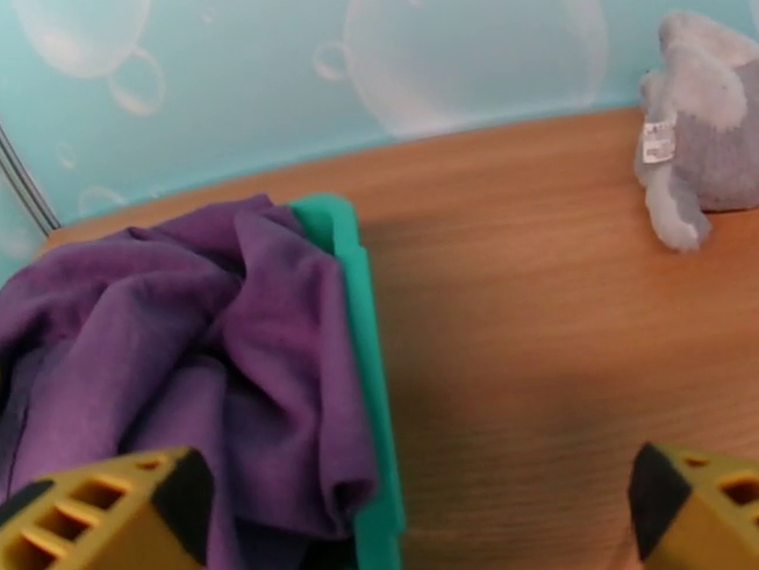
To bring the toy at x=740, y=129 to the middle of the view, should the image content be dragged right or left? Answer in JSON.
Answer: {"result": "left"}
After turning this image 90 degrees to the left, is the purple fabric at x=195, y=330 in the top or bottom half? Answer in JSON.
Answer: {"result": "bottom"}
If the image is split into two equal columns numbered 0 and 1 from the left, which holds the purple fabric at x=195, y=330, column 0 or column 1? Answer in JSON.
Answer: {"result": "column 0"}
